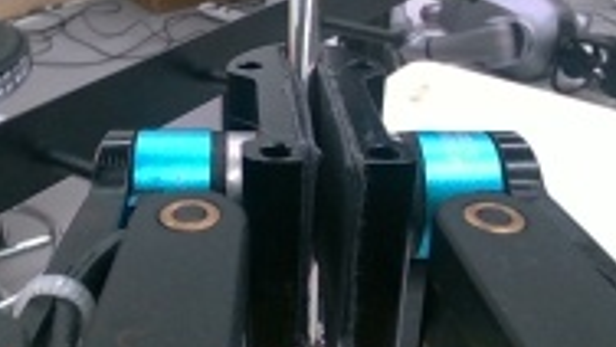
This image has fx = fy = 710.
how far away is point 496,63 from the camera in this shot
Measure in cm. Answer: 196.5 cm from the camera.
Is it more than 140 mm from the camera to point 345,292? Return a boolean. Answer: False
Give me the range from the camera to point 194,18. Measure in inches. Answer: Roughly 98.8 in.
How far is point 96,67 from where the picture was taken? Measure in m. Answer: Around 2.146 m.
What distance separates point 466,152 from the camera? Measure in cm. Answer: I'd say 9.0 cm.
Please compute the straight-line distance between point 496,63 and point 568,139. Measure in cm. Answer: Close to 145.2 cm.
